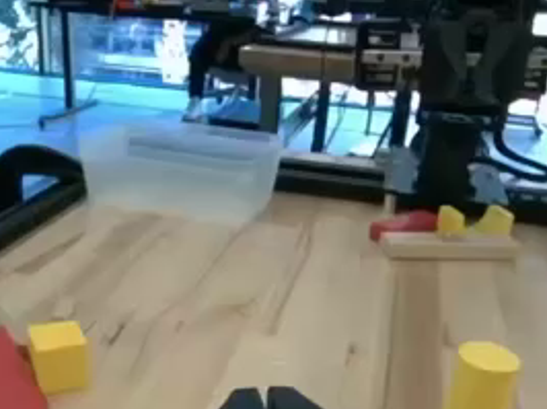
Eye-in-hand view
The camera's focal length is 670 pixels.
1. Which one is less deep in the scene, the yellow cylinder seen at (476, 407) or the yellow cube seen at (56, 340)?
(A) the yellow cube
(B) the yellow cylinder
(B) the yellow cylinder
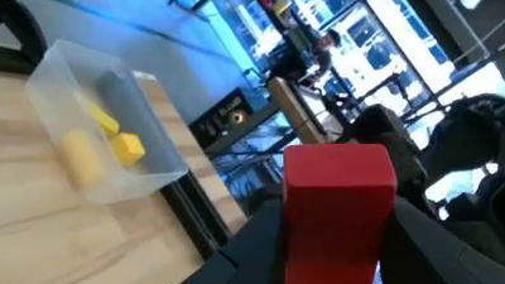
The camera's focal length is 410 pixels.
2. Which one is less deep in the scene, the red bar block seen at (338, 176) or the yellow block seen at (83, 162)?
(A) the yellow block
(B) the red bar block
(B) the red bar block
